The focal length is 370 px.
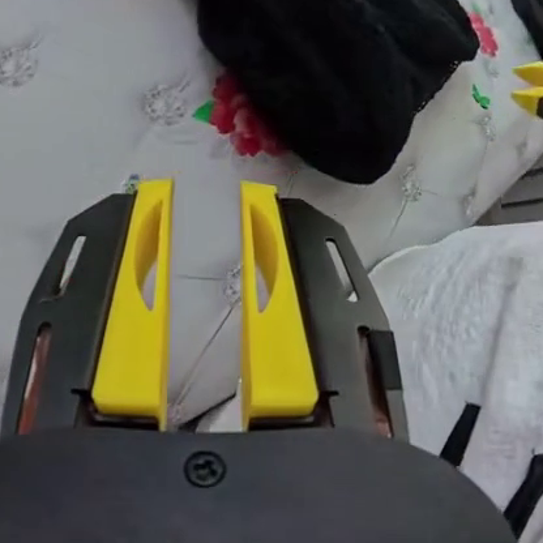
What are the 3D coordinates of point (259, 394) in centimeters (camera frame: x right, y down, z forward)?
(-0.2, 2.4, 7.0)

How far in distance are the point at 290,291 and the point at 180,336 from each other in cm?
18.0

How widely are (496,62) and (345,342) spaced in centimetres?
57.4

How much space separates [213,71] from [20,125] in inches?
5.93

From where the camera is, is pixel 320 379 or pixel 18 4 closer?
pixel 320 379

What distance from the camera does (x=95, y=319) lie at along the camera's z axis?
0.244 ft

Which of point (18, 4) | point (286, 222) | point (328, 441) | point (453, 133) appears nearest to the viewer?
point (328, 441)

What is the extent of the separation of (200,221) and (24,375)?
7.74 inches

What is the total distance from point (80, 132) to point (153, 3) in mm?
124

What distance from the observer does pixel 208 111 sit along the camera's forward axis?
0.820 feet

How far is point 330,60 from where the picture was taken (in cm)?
23.4

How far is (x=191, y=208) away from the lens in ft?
0.815

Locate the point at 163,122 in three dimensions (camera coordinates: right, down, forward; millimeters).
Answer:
(-75, -104, 235)

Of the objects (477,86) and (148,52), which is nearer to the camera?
(148,52)

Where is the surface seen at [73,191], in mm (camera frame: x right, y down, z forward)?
(-127, -48, 209)

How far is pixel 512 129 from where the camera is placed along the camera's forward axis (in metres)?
0.444

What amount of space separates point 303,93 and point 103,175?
153 mm

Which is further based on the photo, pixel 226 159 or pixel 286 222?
pixel 226 159

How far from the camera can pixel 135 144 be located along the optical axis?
0.744 feet

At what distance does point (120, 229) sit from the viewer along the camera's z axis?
0.304ft

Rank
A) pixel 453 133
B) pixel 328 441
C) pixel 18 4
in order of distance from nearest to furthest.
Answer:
pixel 328 441 < pixel 18 4 < pixel 453 133

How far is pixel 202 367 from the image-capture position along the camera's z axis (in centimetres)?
25.9

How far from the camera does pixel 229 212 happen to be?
26.1cm
